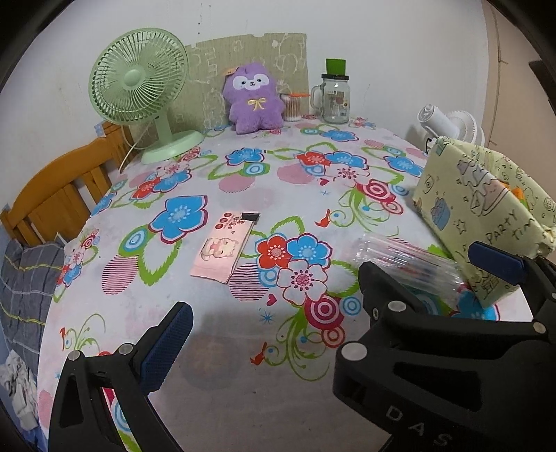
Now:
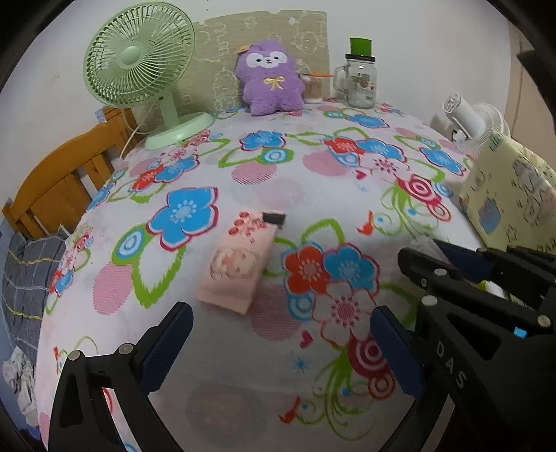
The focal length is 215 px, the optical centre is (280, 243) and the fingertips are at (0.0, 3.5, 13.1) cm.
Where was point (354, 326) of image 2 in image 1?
[309, 290]
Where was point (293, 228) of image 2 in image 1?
[265, 223]
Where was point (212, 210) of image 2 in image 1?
[202, 212]
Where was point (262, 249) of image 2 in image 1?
[240, 238]
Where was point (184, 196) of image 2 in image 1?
[179, 202]
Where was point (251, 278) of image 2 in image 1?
[232, 258]
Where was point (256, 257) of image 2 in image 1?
[236, 243]
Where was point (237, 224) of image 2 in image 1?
[222, 221]
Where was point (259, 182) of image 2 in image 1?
[240, 190]
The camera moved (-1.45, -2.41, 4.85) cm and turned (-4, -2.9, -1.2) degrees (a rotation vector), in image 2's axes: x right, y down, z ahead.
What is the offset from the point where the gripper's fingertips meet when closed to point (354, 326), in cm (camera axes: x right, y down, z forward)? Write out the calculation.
In image 1: (309, 290)
Lens distortion: too large to triangulate
Depth ≈ 11.7 cm
Right of the camera ≈ 4.5 cm
Down from the camera ≈ 5.0 cm
From the fingertips = (right, down, depth) − fingertips = (4.5, 5.0, 11.7) − (0.0, 3.5, 13.1) = (4.5, 1.5, -1.4) cm
Is that point where the fingertips would close? maybe
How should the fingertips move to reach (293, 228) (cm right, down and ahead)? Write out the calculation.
In image 1: (265, 223)
Lens distortion: small
Corrected for the turn = (265, 223) rotated by (4, 2.9, 1.2) degrees = (276, 208)
Parallax in y = 208 − 228 = -20 px
Pixels from centre = 208 − 243 = -35 px
Depth = (focal length × move down − pixels from centre × move ahead) ÷ parallax = (215 × (-2.41) − (-35) × 4.85) ÷ (-20) = (-518.15 − (-169.75)) ÷ (-20) = -348.4 ÷ (-20) = 17.4 cm
Right of the camera = (x − centre x) × depth ÷ focal length = (293 − 280) × 17.4 ÷ 215 = 1.1 cm
Down from the camera = (y − centre y) × depth ÷ focal length = (228 − 243) × 17.4 ÷ 215 = -1.2 cm
From the fingertips = (right, down, depth) − fingertips = (1.1, -1.2, 17.4) − (0.0, 3.5, 13.1) = (1.1, -4.7, 4.3) cm
Is that point where the fingertips would close? no
